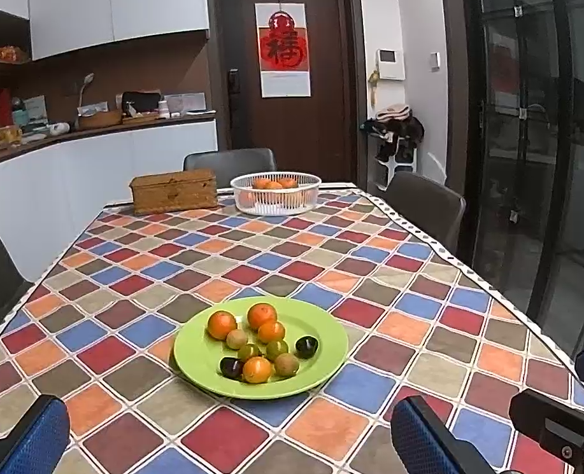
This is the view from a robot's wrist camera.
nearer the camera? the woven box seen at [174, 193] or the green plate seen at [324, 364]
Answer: the green plate
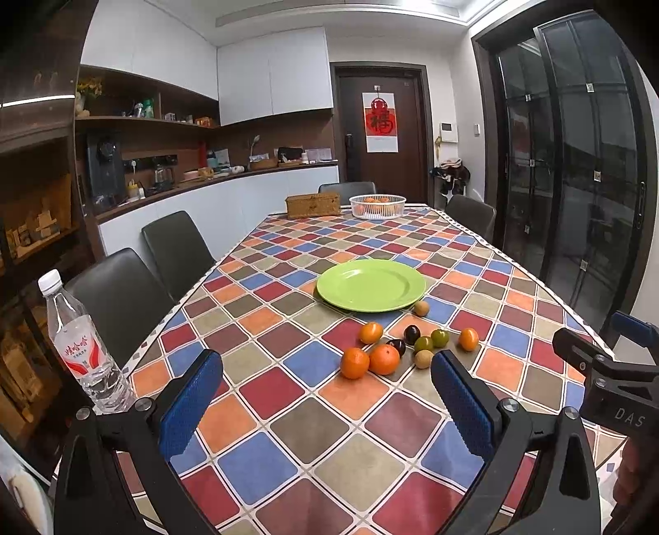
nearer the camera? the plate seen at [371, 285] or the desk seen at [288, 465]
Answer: the desk
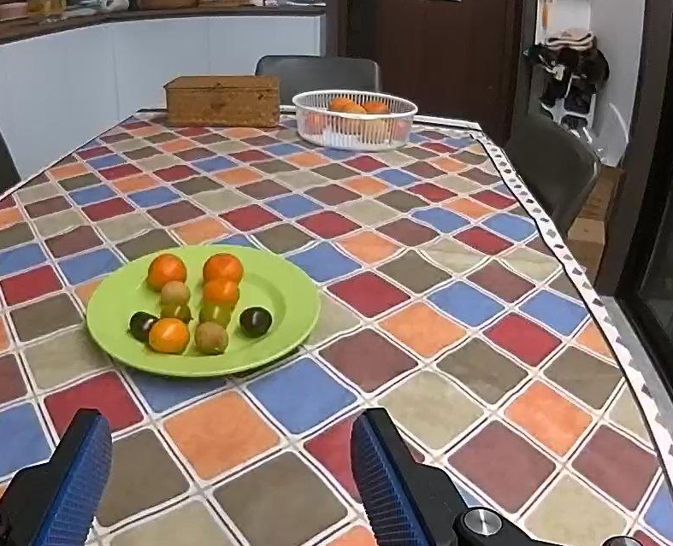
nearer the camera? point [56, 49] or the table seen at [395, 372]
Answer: the table seen at [395, 372]
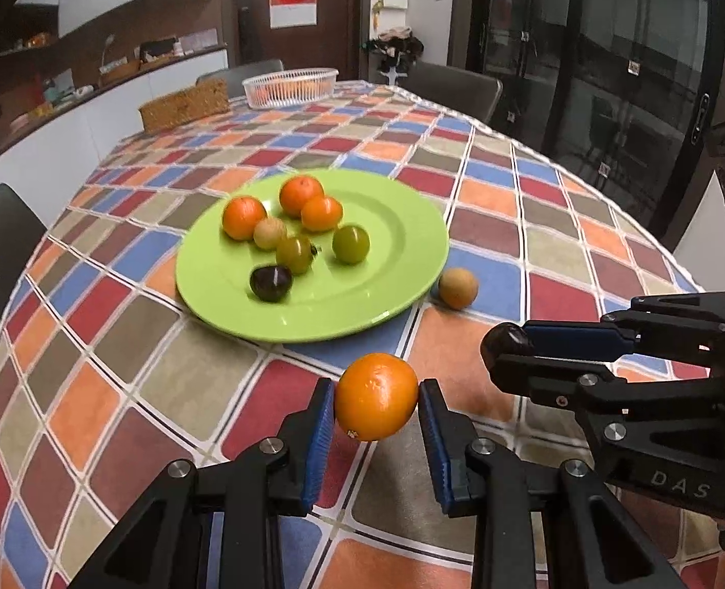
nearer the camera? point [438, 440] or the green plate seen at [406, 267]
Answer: point [438, 440]
